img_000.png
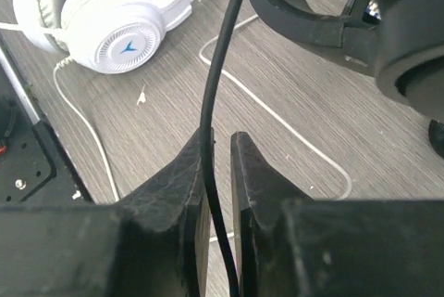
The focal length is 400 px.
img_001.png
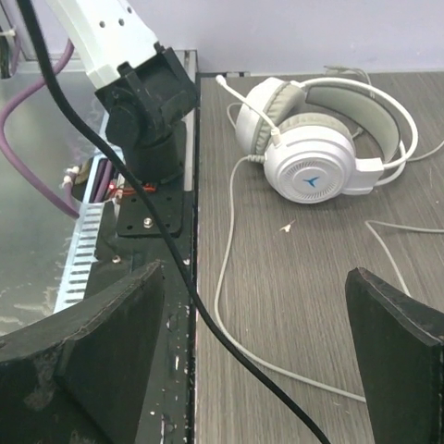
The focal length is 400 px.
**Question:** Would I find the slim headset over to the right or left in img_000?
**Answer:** Left.

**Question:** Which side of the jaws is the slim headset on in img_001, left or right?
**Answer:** Right.

